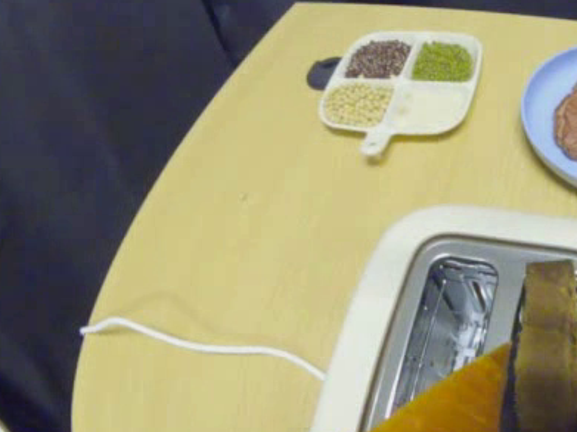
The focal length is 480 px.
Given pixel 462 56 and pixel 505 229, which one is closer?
pixel 505 229

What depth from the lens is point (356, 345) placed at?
185mm

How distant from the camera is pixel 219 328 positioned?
1.315ft

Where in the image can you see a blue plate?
(545,109)

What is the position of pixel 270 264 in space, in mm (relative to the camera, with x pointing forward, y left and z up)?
(413, 18, -47)

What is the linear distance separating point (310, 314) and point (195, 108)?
61.6cm

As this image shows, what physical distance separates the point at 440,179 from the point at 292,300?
6.92 inches

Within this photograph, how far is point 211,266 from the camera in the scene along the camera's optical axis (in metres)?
0.437

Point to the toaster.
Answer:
(427, 310)

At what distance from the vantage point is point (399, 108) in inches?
17.14

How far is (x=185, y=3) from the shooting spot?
2.475 feet

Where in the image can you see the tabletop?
[264,220]

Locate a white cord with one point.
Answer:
[241, 350]

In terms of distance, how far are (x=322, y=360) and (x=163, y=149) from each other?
0.614 meters

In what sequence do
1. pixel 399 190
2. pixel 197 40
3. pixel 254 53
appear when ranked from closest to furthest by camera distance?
1. pixel 399 190
2. pixel 254 53
3. pixel 197 40

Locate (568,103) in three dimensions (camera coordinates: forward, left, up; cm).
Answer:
(36.3, -25.0, 11.7)

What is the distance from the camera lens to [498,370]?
119 millimetres

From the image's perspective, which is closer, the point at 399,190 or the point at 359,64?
the point at 399,190

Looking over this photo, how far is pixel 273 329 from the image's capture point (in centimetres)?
38.0

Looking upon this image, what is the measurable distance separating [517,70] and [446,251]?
350mm

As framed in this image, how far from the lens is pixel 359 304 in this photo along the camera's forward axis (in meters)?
0.193
